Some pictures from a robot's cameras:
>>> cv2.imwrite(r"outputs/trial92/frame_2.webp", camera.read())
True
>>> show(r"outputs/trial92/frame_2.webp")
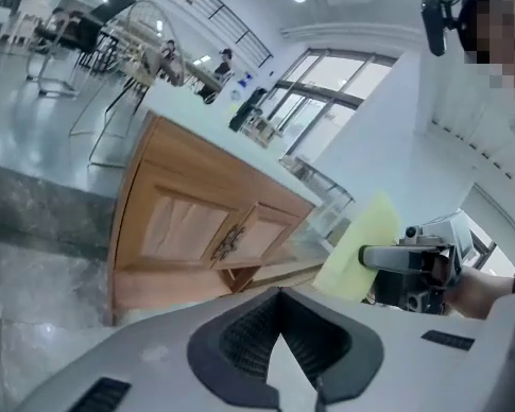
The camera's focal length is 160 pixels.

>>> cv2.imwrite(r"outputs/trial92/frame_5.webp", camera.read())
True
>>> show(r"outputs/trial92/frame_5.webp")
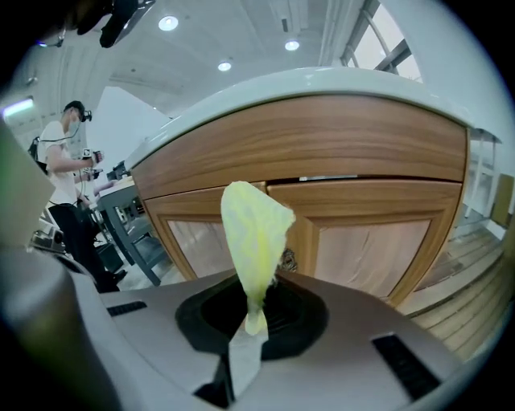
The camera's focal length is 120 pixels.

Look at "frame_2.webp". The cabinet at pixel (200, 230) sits 381 mm from the camera.
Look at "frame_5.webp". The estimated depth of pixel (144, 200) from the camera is 207 mm.
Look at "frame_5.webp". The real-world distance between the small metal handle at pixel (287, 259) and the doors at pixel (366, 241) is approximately 98 mm.
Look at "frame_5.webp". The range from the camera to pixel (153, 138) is 128 mm.
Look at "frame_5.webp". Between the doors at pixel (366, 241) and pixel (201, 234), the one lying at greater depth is pixel (201, 234).
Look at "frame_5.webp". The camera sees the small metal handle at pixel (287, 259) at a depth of 148 mm.
